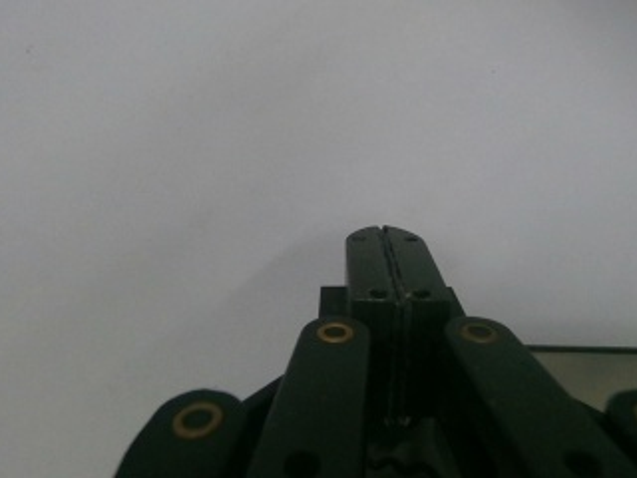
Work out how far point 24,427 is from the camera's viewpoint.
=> Somewhere near 0.106m.
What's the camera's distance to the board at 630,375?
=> Estimated at 0.087m.
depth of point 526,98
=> The camera is 0.132m from point 526,98.
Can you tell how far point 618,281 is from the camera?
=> Approximately 0.108m.
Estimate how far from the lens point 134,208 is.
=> 0.127m, roughly.
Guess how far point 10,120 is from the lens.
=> 0.144m or so.
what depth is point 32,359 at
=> The depth is 0.112m.
